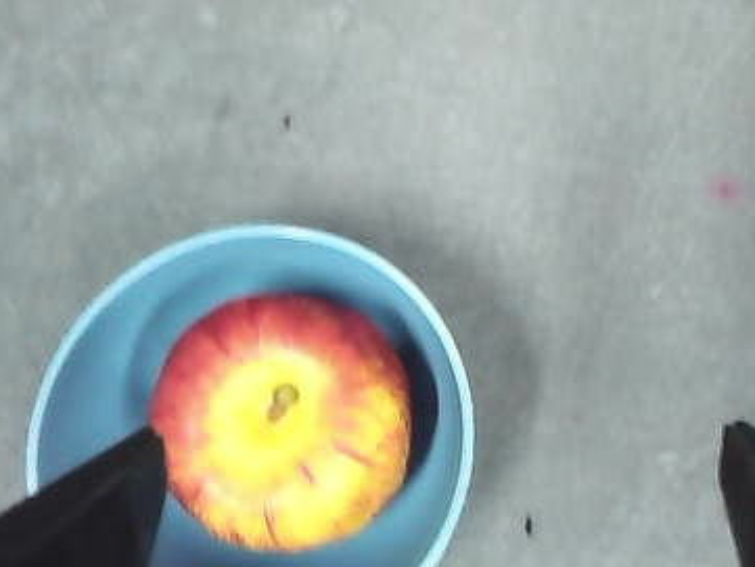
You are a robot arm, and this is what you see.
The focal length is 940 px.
distance from camera to the blue bowl at column 93, row 381? Answer in cm. Leave out the unit.
Answer: 27.1
Distance from the end of the fingers to the red-yellow apple at column 281, row 421, please. Answer in cm. Leave out the unit.
Answer: 13.2
Compared with the jaws, is the blue bowl at column 93, row 381 on the left or the right?
Answer: left
